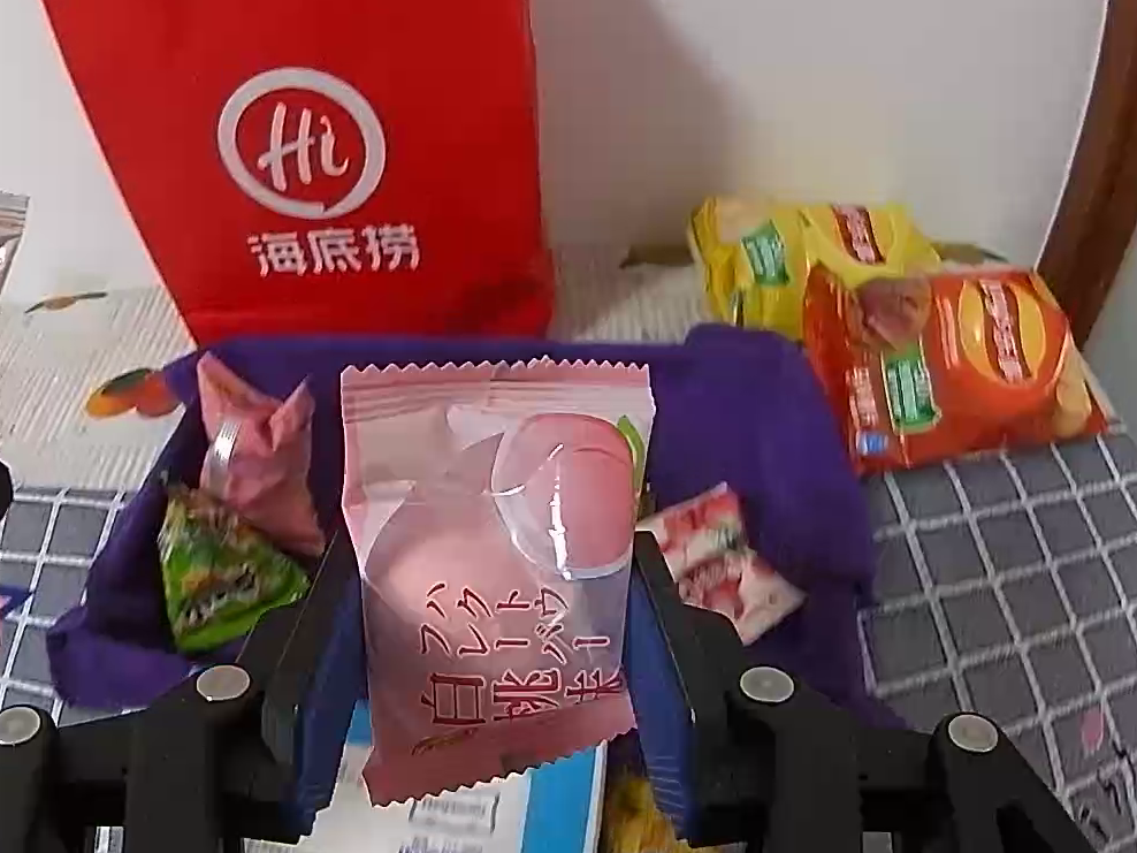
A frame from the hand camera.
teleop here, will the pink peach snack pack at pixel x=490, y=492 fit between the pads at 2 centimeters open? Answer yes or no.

No.

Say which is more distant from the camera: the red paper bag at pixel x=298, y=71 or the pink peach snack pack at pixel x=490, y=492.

That's the red paper bag.

